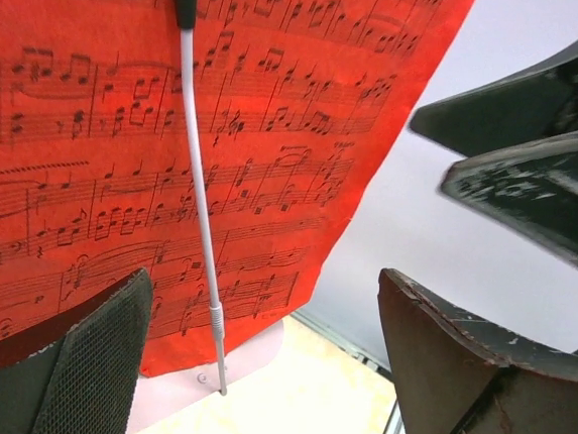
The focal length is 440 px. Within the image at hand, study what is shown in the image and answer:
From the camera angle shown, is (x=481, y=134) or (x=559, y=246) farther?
(x=481, y=134)

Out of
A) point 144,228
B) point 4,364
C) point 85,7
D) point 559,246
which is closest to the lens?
point 4,364

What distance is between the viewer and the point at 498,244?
2.134 feet

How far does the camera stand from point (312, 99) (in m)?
0.157

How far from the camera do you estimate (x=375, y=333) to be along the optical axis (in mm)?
838

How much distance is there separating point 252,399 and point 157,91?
0.662 meters

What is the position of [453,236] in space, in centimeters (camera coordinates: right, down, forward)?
(24.9, 3.0, 67.6)

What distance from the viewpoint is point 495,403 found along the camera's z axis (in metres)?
0.074

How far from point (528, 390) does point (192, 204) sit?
0.384 feet

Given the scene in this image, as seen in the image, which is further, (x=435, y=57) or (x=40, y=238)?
(x=435, y=57)

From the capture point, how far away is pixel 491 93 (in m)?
0.216

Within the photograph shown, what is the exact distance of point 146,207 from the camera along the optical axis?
14.0 centimetres

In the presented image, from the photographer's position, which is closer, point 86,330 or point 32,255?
point 86,330

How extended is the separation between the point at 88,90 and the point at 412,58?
0.123 meters

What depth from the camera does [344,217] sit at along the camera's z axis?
0.223 meters

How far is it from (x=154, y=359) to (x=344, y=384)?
620mm

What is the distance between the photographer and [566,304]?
0.647 meters

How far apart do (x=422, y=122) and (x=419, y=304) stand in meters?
0.138

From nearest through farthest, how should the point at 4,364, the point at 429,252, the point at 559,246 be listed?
the point at 4,364 < the point at 559,246 < the point at 429,252

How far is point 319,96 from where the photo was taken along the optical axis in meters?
0.159

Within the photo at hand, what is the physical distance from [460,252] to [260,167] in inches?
23.33

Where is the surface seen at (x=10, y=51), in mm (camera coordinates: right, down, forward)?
(-57, -34, 86)

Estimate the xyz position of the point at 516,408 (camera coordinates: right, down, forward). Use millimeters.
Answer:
(35, 29, 68)
